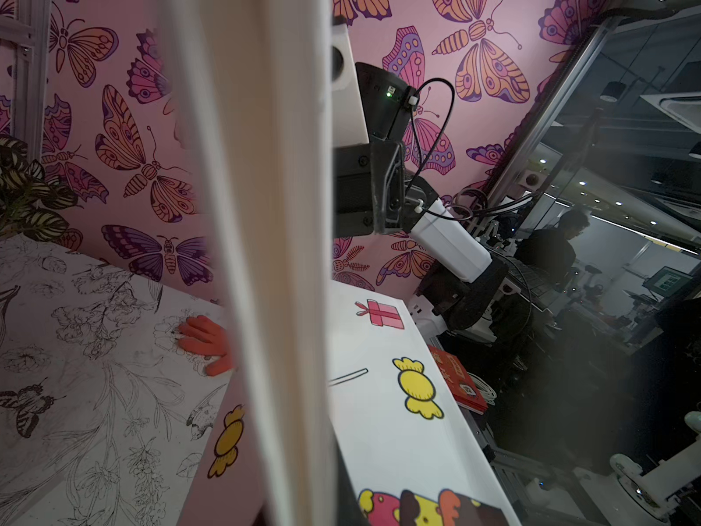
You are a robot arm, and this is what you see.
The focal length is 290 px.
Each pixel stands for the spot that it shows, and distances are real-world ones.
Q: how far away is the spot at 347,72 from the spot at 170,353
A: 58.0 cm.
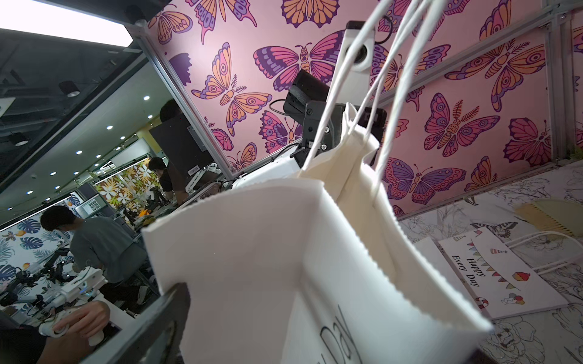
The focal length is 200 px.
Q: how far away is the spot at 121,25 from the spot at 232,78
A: 30.4 cm.
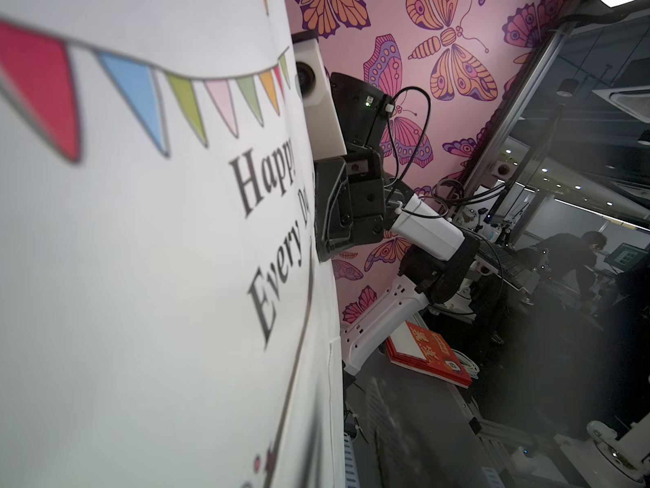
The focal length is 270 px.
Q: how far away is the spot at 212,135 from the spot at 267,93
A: 4.0 cm.
